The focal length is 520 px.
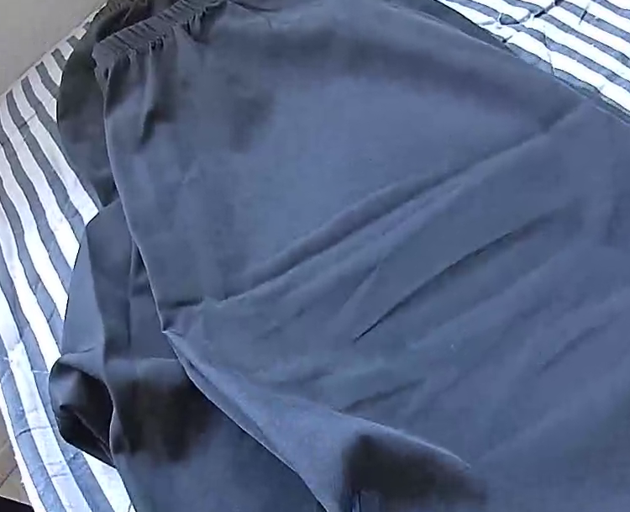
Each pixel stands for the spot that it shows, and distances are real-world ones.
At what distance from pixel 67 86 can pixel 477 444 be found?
337 millimetres

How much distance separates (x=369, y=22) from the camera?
250mm

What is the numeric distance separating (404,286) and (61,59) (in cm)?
44.4

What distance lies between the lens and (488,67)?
0.219 meters

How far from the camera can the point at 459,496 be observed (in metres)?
0.142

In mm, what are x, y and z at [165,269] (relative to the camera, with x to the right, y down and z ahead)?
(-64, 4, 218)

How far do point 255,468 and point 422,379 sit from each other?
67 mm

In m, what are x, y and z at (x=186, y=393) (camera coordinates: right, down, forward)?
(-0.050, 0.051, 0.190)

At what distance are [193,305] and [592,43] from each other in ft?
0.844

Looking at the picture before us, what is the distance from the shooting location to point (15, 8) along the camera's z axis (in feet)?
1.419

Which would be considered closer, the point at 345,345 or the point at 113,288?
the point at 345,345

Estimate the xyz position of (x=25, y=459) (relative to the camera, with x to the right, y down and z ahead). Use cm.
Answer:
(-14.0, 8.8, 20.6)

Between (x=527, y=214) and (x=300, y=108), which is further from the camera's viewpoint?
(x=300, y=108)

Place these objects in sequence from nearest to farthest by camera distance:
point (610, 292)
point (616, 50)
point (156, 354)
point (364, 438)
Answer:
point (364, 438) → point (610, 292) → point (156, 354) → point (616, 50)

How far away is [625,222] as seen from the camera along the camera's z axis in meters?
0.176

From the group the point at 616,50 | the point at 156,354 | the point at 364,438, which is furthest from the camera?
the point at 616,50

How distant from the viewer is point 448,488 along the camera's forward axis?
143 millimetres

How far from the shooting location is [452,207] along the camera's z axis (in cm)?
19.9

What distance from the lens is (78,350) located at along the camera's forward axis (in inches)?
8.26

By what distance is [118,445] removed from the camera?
0.188m

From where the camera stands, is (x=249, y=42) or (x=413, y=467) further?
(x=249, y=42)

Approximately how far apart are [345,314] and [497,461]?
0.076 meters

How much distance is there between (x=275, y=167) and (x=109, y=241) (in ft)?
0.295
